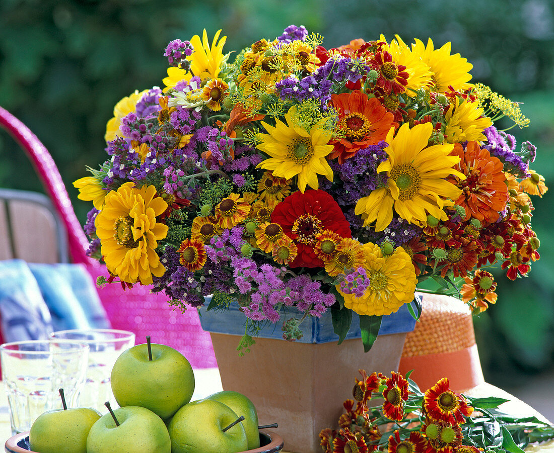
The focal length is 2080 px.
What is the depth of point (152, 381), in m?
1.881
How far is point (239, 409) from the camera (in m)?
1.889
